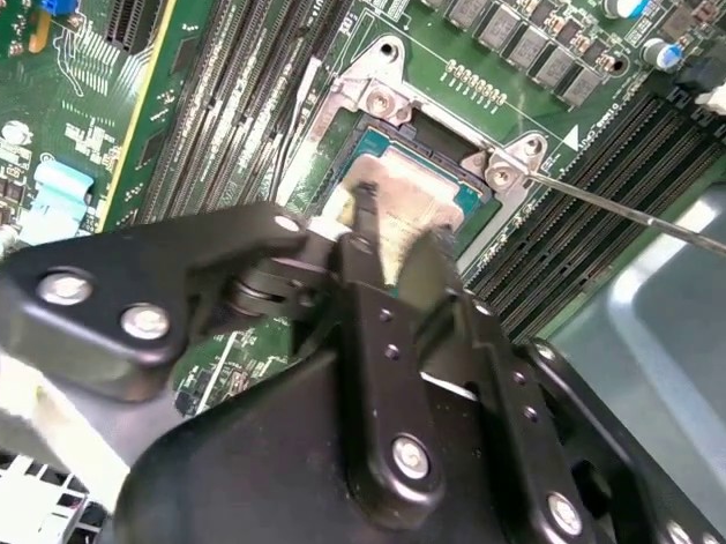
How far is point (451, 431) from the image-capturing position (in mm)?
82

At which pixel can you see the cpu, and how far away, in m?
[410, 198], 0.151 m

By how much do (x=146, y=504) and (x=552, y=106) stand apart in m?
0.15

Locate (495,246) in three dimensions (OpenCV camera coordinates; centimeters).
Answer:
(4.9, -0.9, 17.1)

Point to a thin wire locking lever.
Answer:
(621, 209)

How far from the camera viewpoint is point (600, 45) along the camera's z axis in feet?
0.43

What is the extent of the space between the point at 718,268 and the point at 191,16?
6.86 inches

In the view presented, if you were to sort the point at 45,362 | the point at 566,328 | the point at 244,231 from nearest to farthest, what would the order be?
the point at 45,362, the point at 244,231, the point at 566,328

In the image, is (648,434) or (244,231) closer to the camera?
(244,231)

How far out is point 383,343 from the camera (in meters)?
0.08

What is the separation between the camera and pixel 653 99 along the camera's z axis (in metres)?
0.14

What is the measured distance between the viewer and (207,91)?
139mm

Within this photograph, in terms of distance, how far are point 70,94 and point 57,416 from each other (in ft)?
0.40

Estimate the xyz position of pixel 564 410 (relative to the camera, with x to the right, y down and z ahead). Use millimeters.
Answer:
(46, 31, 104)

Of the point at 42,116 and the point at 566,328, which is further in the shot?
the point at 566,328

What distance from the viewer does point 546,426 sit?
8.5 centimetres

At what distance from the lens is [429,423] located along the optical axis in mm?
71

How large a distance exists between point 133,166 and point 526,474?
0.12 m

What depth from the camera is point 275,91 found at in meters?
0.14
